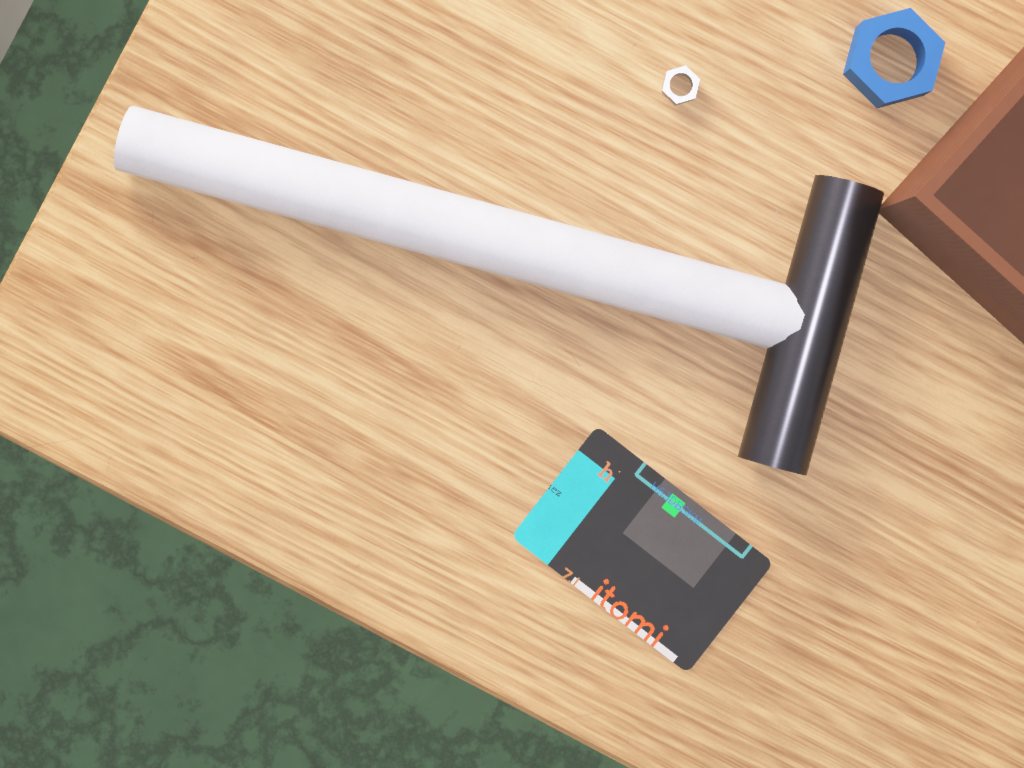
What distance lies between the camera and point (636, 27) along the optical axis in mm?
773

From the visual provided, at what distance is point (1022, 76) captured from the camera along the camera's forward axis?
69.9 centimetres

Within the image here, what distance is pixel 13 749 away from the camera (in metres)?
1.508

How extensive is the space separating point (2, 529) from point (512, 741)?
41.2 cm

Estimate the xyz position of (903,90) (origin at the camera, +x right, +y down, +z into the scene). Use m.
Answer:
(0.147, -0.110, 0.756)

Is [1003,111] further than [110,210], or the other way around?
[110,210]

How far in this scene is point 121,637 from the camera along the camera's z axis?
1506 millimetres

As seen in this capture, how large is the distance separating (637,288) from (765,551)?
11.5 cm

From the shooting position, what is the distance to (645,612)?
2.546 feet

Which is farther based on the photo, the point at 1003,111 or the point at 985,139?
the point at 985,139

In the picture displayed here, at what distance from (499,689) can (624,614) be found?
0.056 meters

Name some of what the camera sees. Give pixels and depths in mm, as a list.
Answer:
- card (642, 549): 776 mm

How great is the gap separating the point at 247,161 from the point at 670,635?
0.241 meters

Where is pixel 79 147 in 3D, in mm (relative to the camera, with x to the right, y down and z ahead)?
(-166, -91, 774)

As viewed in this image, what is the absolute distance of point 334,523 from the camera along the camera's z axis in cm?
77.6

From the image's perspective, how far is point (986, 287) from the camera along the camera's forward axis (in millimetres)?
738

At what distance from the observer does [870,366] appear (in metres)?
0.775
